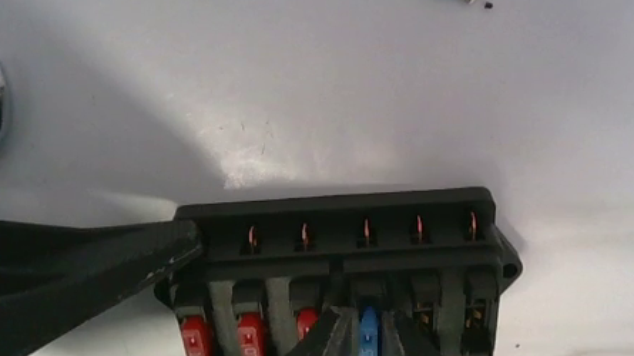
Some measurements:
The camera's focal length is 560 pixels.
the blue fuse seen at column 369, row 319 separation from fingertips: 4 millimetres.
